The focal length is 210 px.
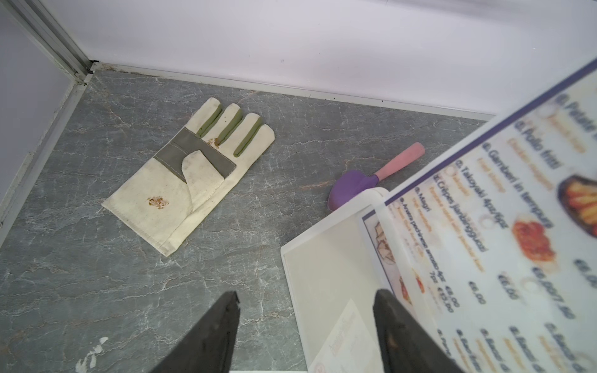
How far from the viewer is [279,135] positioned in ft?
1.33

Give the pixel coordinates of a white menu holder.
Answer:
[324,259]

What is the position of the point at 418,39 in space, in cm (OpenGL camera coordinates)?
(21.4, 24.6, -37.1)

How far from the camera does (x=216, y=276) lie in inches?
12.10

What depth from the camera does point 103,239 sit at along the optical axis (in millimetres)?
309

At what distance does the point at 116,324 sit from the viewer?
276 millimetres

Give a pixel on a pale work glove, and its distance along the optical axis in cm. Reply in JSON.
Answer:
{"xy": [190, 180], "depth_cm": 34.4}

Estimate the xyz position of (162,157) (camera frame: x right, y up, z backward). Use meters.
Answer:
(-0.226, 0.045, -0.355)

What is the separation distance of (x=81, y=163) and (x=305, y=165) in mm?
362

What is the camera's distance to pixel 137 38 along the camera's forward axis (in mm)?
394

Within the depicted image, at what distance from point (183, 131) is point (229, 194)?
0.14 meters

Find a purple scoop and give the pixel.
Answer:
(353, 189)

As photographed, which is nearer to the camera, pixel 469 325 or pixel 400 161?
pixel 469 325

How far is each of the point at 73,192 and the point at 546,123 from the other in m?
0.51

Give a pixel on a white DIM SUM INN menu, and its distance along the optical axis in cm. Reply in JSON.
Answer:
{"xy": [504, 209], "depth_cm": 9.9}

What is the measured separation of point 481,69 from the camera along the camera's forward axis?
1.354ft

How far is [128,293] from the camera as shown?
289 mm

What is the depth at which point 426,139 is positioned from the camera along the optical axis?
1.473ft

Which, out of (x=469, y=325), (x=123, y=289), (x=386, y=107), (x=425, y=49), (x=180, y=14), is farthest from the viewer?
(x=386, y=107)

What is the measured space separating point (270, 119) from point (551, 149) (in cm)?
38.2

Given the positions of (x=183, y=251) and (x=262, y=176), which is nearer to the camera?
(x=183, y=251)
